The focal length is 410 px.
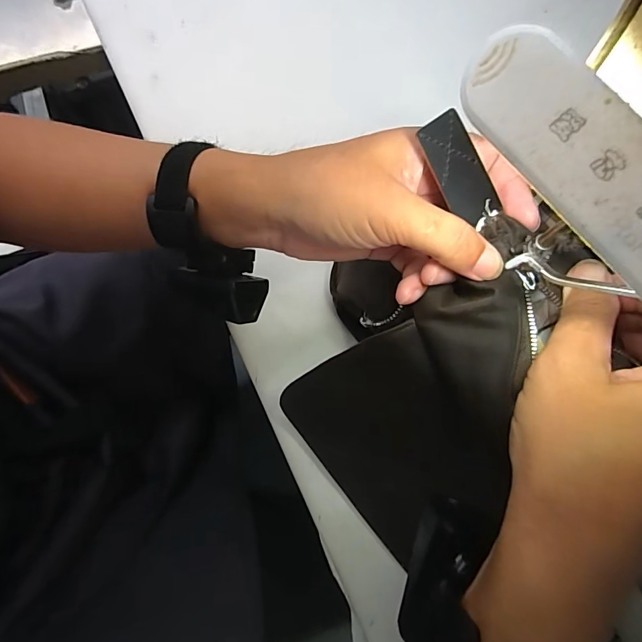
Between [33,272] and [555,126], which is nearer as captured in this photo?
[555,126]

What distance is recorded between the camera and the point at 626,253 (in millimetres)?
96

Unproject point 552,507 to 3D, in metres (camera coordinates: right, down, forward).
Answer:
(0.080, 0.064, 0.143)

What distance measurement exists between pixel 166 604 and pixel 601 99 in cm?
52.3

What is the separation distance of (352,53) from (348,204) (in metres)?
0.359

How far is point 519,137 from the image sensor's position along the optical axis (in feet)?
0.329

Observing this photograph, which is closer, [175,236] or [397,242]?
[397,242]

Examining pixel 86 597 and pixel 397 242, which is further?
pixel 86 597

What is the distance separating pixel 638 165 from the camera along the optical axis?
0.091 metres

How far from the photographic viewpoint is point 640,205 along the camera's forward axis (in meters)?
0.093

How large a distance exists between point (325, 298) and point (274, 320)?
1.81 inches

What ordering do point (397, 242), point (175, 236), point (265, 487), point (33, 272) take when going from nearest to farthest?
point (397, 242) < point (175, 236) < point (33, 272) < point (265, 487)

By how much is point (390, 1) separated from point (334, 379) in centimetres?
42.7

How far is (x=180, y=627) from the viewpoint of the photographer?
41.7 centimetres

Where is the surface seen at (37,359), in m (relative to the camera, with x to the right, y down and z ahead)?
(-0.292, 0.040, 0.425)

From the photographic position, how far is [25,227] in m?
0.287

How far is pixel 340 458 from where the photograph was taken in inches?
12.02

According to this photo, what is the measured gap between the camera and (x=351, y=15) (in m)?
0.445

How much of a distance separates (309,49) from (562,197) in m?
0.444

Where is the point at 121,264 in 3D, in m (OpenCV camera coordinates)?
(-0.223, -0.063, 0.461)

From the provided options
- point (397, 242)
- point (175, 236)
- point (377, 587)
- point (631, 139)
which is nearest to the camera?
point (631, 139)

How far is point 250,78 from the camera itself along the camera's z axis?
1.407 feet

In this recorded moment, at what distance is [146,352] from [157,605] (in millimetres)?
262
